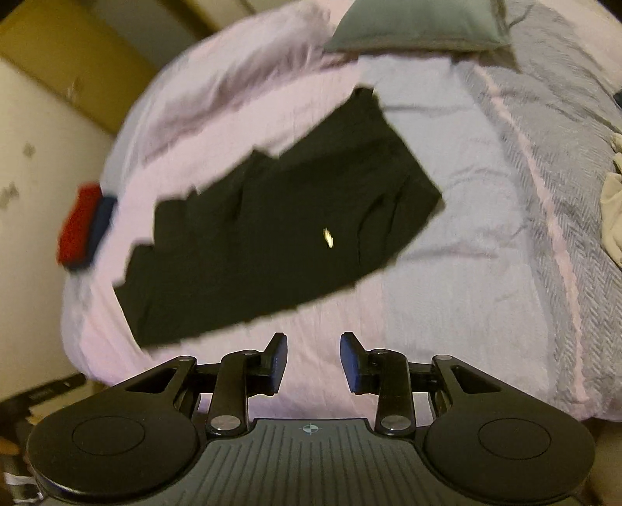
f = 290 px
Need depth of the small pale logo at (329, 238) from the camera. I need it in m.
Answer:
About 0.397 meters
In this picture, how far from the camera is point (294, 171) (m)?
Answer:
About 0.492 meters
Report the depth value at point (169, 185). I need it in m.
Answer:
About 0.739 meters
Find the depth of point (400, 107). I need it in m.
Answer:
About 0.461 meters
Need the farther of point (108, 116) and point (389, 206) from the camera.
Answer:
Point (108, 116)
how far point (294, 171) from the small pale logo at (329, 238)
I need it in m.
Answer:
About 0.169 meters
